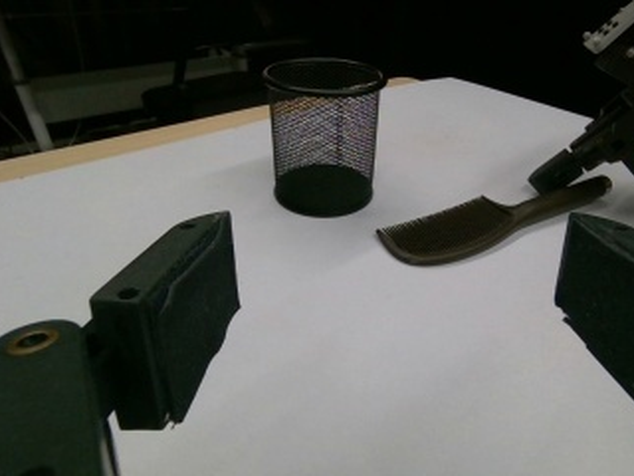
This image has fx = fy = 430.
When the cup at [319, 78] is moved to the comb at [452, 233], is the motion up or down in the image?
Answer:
Down
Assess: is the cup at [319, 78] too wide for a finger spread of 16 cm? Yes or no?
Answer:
No
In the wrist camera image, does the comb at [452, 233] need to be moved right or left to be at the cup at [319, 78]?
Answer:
Left
